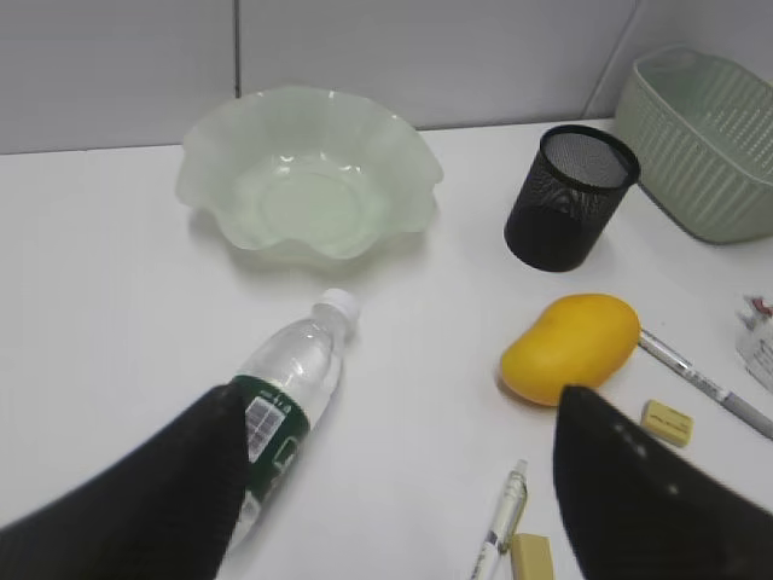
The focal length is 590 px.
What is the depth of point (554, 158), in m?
0.495
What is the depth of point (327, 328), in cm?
39.7
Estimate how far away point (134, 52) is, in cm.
48.7
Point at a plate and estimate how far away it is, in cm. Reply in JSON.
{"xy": [308, 169], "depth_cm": 55.6}
